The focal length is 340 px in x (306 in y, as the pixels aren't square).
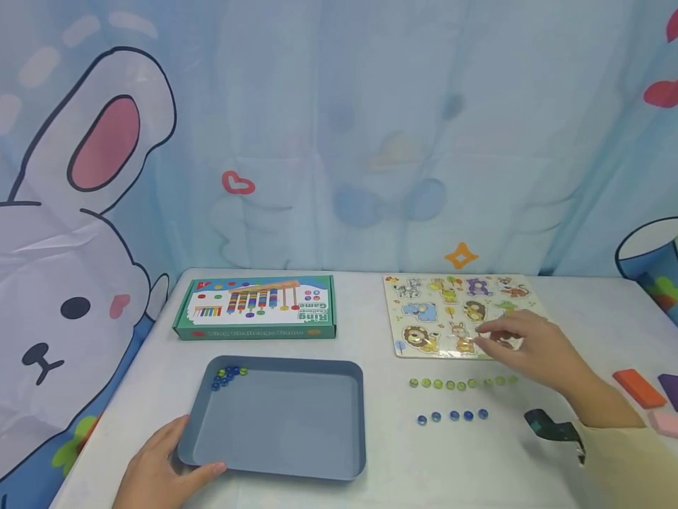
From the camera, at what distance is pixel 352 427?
53.1 cm

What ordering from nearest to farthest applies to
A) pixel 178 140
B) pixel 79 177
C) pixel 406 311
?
pixel 79 177 < pixel 178 140 < pixel 406 311

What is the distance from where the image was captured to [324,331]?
0.649 meters

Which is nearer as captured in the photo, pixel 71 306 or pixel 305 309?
pixel 71 306

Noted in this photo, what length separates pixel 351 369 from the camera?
1.918 feet

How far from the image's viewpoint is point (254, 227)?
0.732 m

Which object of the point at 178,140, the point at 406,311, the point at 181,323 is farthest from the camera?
the point at 406,311

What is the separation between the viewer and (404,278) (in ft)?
2.560

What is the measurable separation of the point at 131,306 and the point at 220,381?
0.736 ft

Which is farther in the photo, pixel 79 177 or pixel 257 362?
pixel 257 362

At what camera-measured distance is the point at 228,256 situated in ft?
2.631

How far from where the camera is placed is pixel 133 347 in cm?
61.0

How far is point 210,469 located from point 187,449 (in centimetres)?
7.2

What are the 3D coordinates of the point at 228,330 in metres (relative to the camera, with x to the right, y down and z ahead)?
(-0.216, 0.165, 0.637)

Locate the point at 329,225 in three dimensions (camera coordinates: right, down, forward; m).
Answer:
(-0.021, -0.068, 0.716)

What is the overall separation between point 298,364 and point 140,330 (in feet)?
1.080

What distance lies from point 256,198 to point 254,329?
292mm

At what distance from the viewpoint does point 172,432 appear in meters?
0.461

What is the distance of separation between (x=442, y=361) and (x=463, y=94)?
0.478 m

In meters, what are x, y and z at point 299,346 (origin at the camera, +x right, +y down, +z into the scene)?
(-0.078, 0.199, 0.654)

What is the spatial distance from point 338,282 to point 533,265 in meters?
0.413

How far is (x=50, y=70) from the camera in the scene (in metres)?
0.364

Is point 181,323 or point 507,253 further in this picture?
point 507,253
